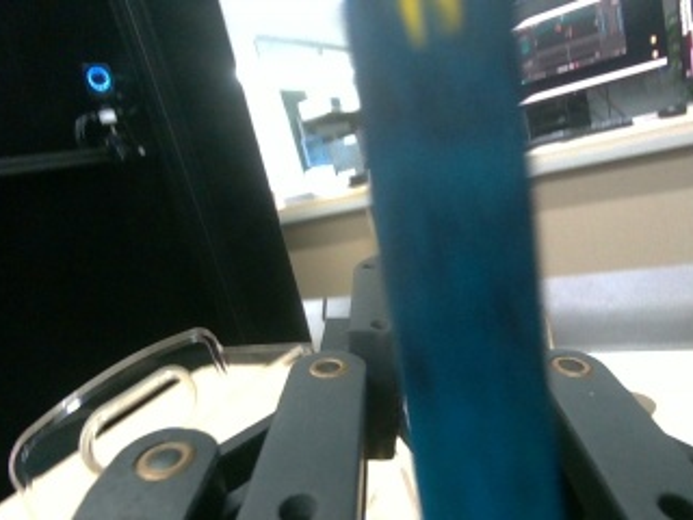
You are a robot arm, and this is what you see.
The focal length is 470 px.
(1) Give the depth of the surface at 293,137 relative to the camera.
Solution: 3.61 metres
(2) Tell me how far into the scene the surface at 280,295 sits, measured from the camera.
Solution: 1.69 metres
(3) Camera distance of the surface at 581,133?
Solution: 1.52 metres
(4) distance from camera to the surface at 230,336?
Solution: 1.59 metres
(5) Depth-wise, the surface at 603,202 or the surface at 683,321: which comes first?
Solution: the surface at 603,202
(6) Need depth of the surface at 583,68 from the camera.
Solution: 1.60 metres
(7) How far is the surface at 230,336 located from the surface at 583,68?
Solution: 1.53 metres
